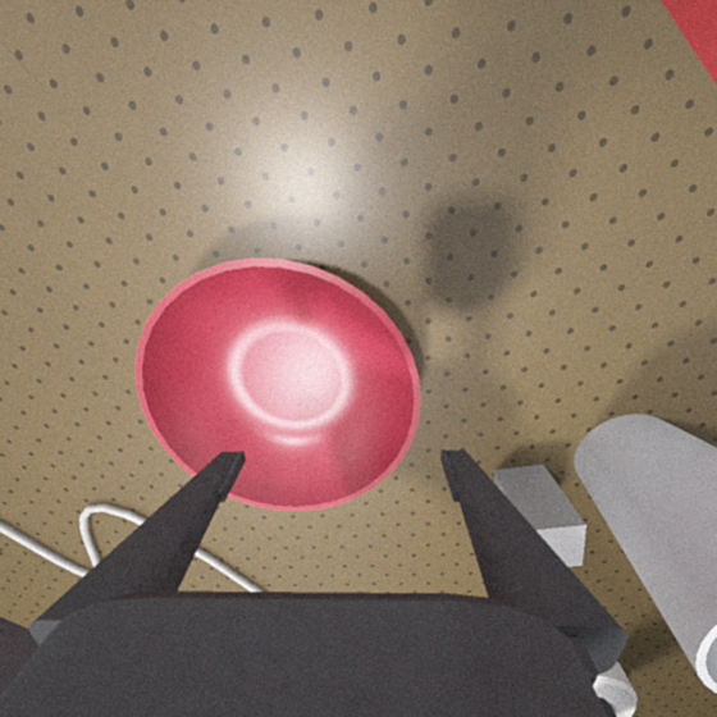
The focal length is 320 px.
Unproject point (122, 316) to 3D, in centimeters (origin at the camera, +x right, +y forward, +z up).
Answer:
(-12.5, 17.2, 2.2)

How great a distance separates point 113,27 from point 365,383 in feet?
0.590

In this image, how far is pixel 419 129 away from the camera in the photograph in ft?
0.443

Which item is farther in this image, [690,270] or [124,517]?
[124,517]

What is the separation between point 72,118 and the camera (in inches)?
5.44

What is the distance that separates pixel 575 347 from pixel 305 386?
14.4cm

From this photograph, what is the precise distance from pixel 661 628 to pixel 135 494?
0.408 m

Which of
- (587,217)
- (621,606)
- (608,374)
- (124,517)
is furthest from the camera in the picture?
(621,606)

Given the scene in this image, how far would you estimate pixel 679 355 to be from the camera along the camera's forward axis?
0.168m

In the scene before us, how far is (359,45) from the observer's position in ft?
0.411

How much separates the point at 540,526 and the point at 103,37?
0.939 feet

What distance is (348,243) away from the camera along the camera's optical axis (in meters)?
0.153

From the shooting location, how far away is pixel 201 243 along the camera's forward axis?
15.6 cm

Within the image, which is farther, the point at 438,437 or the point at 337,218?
the point at 438,437

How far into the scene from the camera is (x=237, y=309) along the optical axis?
0.516 feet

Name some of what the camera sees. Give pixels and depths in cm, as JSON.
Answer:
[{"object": "cup", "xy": [662, 520], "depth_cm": 13.1}, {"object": "bowl", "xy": [279, 382], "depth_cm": 17.9}, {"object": "block", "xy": [546, 510], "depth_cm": 16.9}]

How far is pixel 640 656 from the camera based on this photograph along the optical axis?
0.268 m

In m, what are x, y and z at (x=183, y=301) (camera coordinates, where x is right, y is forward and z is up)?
(-0.075, 0.139, 0.024)
